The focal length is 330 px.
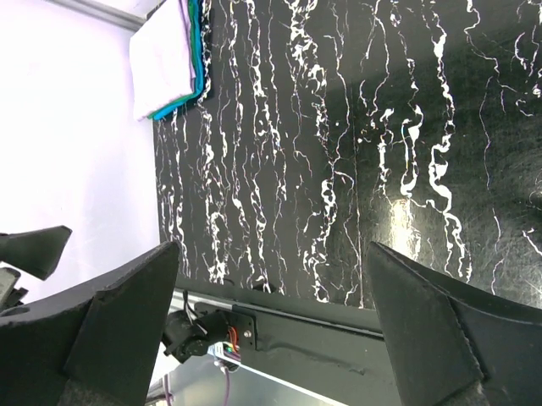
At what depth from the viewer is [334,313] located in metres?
0.545

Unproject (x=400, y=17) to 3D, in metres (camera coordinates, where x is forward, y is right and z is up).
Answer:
(0.449, 0.173, 0.260)

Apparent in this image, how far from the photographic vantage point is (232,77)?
0.676 m

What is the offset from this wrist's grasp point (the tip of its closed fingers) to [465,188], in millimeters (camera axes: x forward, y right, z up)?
(259, 239, 42)

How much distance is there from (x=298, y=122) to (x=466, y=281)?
350 mm

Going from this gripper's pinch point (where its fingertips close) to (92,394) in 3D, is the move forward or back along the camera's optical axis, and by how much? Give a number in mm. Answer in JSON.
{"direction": "back", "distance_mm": 68}

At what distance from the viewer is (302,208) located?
575 millimetres

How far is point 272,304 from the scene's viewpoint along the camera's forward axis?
634 millimetres

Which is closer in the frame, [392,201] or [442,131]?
[442,131]

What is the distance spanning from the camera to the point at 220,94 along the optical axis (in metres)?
0.703

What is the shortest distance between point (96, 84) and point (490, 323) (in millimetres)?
965

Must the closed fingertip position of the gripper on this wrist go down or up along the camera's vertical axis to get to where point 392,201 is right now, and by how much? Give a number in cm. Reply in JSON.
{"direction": "up", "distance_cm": 2.6}

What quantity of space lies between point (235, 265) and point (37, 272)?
0.390 metres

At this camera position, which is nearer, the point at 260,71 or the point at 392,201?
the point at 392,201

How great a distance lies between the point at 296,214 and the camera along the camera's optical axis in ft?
1.916

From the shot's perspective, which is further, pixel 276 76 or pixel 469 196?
pixel 276 76

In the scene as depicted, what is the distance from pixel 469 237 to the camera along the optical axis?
1.339ft

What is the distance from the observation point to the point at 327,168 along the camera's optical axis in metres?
0.538

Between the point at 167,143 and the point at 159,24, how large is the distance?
273 mm

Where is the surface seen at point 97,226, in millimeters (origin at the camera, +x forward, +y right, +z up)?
(819, -439, -49)

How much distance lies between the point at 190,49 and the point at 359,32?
15.63 inches

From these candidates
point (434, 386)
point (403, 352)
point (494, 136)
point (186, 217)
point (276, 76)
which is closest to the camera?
point (434, 386)

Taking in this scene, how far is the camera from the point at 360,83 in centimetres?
49.3

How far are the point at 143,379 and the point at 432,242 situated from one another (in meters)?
0.413

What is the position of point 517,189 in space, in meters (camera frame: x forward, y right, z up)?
(0.374, 0.277, 0.020)

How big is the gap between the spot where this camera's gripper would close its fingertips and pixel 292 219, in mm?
442

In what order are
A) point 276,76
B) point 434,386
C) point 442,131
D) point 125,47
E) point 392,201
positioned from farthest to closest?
point 125,47 > point 276,76 > point 392,201 > point 442,131 > point 434,386
